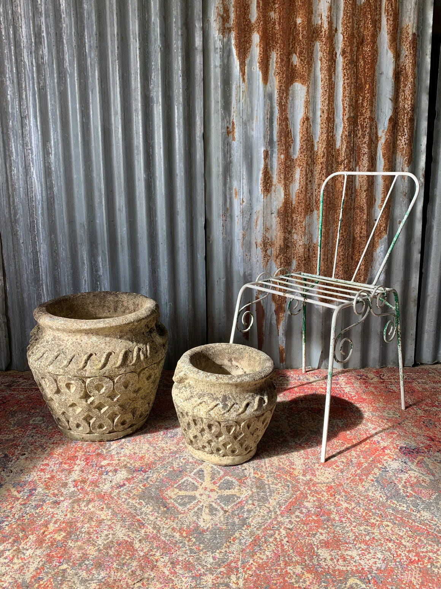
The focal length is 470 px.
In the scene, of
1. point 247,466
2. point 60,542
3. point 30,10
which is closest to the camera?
point 60,542

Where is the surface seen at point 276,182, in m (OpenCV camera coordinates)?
(0.37, -0.73, 3.08)

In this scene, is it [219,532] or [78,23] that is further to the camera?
[78,23]

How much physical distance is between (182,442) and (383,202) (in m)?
2.02

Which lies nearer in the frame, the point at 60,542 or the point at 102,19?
the point at 60,542

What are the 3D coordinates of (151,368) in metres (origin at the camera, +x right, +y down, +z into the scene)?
(-0.36, 0.38, 2.43)

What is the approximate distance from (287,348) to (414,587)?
6.16 ft

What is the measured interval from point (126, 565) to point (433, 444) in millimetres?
1609

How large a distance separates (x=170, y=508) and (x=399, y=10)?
3.07 meters

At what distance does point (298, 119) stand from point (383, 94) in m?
0.56

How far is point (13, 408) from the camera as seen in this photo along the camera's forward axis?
278 cm

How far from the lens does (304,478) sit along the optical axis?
2.13 metres

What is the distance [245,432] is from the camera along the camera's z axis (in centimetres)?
213

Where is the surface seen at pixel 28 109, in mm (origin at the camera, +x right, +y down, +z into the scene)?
(-1205, -1163, 2939)

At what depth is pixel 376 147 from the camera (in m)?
3.05

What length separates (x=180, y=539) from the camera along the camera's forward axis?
69.5 inches

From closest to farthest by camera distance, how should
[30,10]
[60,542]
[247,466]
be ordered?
1. [60,542]
2. [247,466]
3. [30,10]

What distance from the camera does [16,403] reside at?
112 inches

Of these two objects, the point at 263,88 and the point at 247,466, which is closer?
the point at 247,466

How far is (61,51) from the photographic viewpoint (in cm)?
288

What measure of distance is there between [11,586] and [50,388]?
916mm

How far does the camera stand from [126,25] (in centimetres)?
286

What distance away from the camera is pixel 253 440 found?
2191 mm
